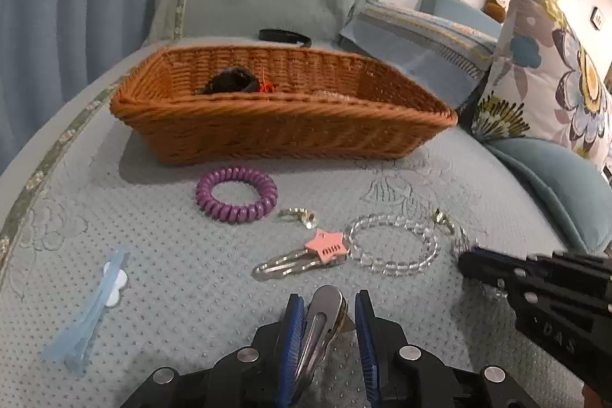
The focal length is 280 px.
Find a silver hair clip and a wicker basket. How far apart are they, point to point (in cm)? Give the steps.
Silver hair clip: pixel (326, 248), depth ≈ 15.6 cm
Wicker basket: pixel (384, 115), depth ≈ 18.9 cm
Difference in the image plane ≈ 10.3 cm
Depth difference = 18.9 - 15.6 = 3.3 cm
Total distance = √(difference in the image plane² + depth difference²) = √(10.3² + 3.3²) = 10.8 cm
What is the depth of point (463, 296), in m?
0.17
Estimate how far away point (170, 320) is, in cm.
11.5
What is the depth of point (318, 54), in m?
0.30
